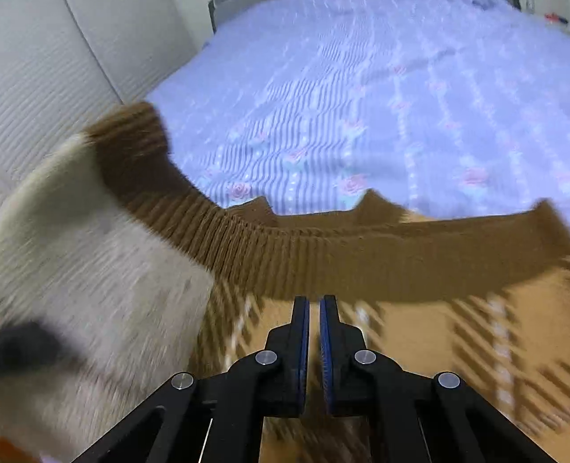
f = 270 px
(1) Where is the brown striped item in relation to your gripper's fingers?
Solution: It is just behind and beneath the dark fingers.
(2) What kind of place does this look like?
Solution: It looks like a bedroom, with a flowered cover spread over what seems to be a bed.
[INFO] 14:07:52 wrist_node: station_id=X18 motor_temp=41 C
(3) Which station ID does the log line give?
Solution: X18
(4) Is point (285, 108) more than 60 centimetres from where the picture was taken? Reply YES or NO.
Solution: NO
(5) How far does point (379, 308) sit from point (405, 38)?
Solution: 50.5 centimetres
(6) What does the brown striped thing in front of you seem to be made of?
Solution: Woven or knitted fabric
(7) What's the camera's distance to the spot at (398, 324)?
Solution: 14.2 centimetres
